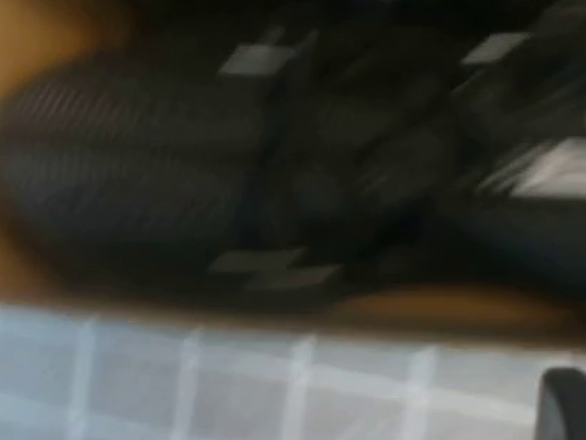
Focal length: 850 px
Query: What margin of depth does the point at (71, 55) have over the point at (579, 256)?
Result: about 0.122 m
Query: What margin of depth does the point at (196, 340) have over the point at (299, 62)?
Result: about 0.089 m
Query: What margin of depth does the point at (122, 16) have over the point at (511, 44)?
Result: about 0.085 m
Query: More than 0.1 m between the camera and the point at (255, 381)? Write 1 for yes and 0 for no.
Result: 1
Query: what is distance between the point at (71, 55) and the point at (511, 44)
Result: about 0.176 m
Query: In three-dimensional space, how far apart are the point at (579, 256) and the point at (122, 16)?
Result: about 0.208 m
